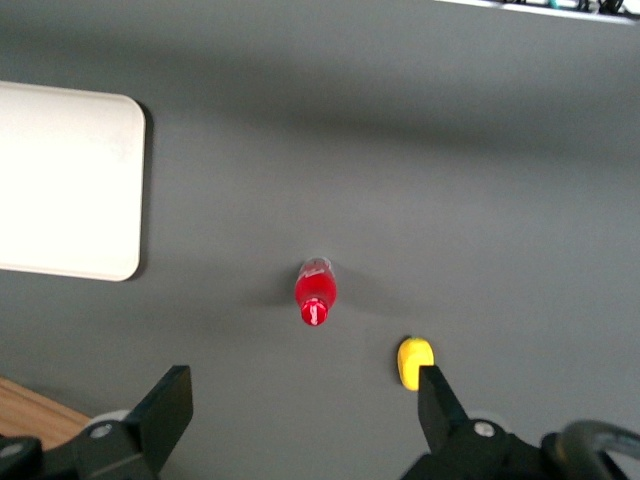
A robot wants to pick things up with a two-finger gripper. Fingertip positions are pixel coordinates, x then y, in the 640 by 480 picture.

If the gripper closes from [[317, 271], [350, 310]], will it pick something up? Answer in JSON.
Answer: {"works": false, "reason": "slips"}

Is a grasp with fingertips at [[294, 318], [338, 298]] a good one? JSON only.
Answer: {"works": true}

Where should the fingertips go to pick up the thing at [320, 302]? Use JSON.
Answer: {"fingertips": [[292, 298], [337, 300]]}

